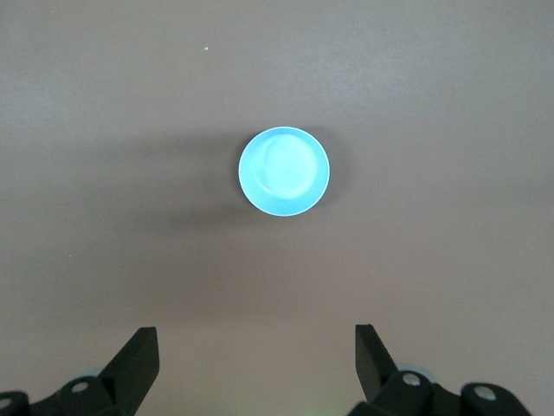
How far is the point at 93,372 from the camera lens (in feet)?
1.955

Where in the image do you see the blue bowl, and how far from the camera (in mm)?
(285, 171), 486 mm

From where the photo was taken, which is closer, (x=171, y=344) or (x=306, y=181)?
(x=306, y=181)

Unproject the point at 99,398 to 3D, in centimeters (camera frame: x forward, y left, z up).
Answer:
(9.8, 5.3, -5.6)

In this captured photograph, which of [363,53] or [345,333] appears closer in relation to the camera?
[363,53]

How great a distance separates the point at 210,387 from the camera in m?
0.611

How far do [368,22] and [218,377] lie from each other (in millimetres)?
613

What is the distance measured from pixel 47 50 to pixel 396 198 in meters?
0.527

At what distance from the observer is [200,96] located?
45.9 centimetres

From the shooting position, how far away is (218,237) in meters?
0.522

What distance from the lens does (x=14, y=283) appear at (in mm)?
559

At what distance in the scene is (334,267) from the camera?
0.530 metres

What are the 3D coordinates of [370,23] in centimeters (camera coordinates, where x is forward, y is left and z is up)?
(42.5, -11.7, 23.7)

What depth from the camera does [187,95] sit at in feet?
1.507

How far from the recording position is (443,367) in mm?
579

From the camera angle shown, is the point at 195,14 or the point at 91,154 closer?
the point at 195,14

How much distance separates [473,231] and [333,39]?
13.60 inches

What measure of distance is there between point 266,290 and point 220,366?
0.176 metres
